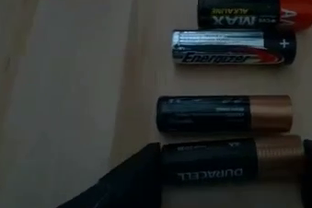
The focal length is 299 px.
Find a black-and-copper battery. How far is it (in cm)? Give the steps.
Position in the image: (232, 162)
Edge pixels: (231, 138), (234, 182)
Size in the image = sqrt((234 - 231)**2 + (182 - 138)**2) = 44 px
Physical size ~ 1.4 cm
Distance = focal length * physical size / size in the image = 299 * 1.4 / 44 = 9.5 cm
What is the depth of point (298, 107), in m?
0.114
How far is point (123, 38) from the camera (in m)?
0.128
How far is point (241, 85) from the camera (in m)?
0.118
